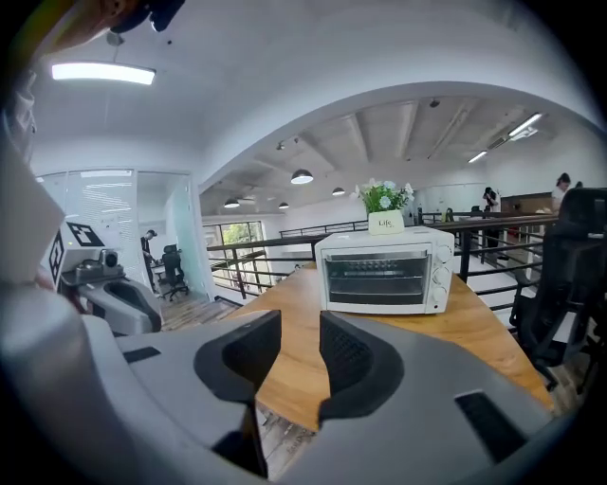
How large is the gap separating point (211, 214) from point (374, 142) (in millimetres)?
6374

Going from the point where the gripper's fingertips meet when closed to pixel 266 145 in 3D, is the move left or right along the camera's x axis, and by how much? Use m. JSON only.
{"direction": "left", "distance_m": 0.480}

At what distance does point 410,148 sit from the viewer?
386.0 centimetres

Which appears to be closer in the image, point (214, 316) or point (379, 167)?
point (214, 316)

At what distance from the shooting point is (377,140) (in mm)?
3797

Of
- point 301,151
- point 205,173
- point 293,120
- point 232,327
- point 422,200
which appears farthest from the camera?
point 422,200

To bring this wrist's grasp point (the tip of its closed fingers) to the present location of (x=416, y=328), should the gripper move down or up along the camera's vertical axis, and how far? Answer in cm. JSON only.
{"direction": "down", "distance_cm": 22.5}

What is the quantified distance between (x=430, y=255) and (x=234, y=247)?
219.9 centimetres

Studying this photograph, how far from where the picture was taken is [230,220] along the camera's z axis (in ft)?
18.345

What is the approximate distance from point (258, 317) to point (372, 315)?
19.92 inches

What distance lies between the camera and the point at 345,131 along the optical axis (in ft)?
11.092

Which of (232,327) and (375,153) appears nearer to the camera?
(232,327)

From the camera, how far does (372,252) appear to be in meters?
0.401

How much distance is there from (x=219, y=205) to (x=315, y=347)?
6040 millimetres

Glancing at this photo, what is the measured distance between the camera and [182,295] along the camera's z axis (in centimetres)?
277.8

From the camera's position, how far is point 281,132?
1445 millimetres

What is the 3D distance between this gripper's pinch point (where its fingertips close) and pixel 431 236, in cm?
43.0

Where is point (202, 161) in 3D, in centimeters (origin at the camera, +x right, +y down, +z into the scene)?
(-204.2, -155.9, 231.6)

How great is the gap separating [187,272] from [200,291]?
640mm

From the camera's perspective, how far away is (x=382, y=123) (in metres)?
2.999

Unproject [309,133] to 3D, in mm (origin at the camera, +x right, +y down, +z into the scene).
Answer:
(158, -2870, 3357)

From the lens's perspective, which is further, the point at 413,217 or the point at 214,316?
the point at 413,217

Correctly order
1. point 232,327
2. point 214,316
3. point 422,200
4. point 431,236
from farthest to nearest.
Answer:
1. point 422,200
2. point 214,316
3. point 431,236
4. point 232,327

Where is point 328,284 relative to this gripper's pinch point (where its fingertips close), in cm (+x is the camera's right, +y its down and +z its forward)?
(9.6, 11.3, 39.0)

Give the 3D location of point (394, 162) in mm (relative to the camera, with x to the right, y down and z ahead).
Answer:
(3517, -2979, 4640)

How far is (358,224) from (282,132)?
4797 mm

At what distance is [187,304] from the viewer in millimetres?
2306
